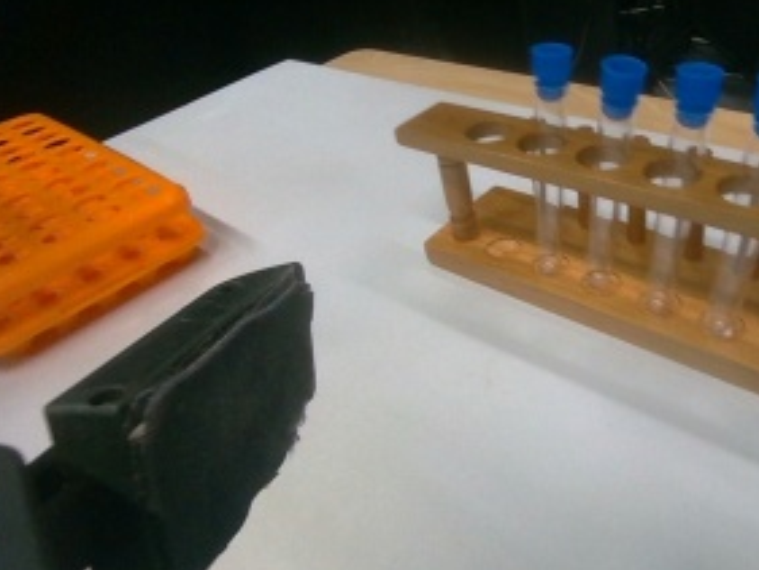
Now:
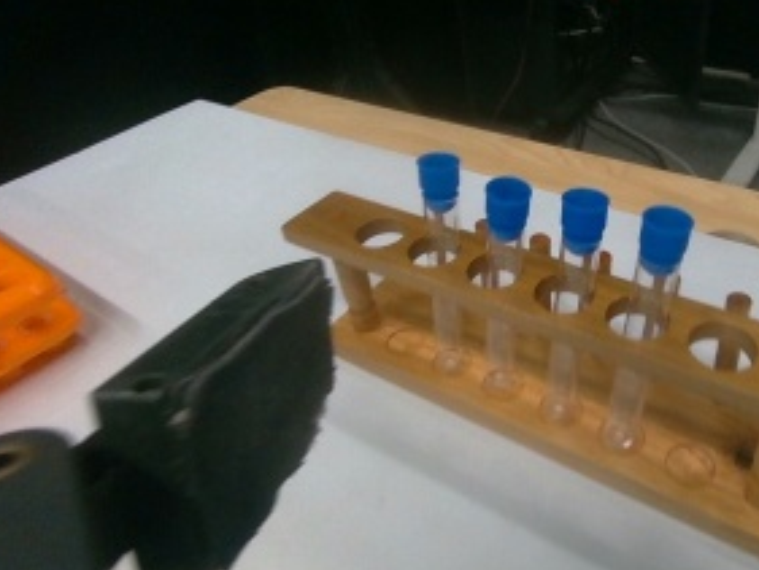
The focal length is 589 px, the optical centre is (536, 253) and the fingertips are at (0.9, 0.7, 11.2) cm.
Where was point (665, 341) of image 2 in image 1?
out of view
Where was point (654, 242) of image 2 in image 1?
out of view
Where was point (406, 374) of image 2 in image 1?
[506, 276]
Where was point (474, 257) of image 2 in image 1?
[582, 147]
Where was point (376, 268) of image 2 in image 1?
[487, 161]
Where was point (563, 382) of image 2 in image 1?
[662, 280]
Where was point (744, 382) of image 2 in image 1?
out of view
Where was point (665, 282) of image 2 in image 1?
out of view
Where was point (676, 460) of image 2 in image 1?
out of view
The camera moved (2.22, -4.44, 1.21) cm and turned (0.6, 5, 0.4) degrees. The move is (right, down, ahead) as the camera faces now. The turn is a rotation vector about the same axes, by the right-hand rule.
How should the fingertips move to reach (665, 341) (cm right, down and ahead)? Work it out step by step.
Match in image 1: out of view, so can't triangulate
Depth: about 19.9 cm
Right of the camera = (x - centre x) * depth / focal length = (665 - 536) * 19.9 / 589 = 4.4 cm
Down from the camera = (y - centre y) * depth / focal length = (341 - 253) * 19.9 / 589 = 3.0 cm
From the fingertips = (right, down, depth) - fingertips = (4.4, 3.0, 19.9) - (0.9, 0.7, 11.2) = (3.5, 2.3, 8.7) cm
Is that point where the fingertips would close? no
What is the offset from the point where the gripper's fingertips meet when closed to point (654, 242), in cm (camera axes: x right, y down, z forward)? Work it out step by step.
Match in image 1: out of view, so can't triangulate
Depth: about 18.5 cm
Right of the camera = (x - centre x) * depth / focal length = (654 - 536) * 18.5 / 589 = 3.7 cm
Down from the camera = (y - centre y) * depth / focal length = (242 - 253) * 18.5 / 589 = -0.3 cm
From the fingertips = (right, down, depth) - fingertips = (3.7, -0.3, 18.5) - (0.9, 0.7, 11.2) = (2.8, -1.0, 7.3) cm
Is that point where the fingertips would close? no
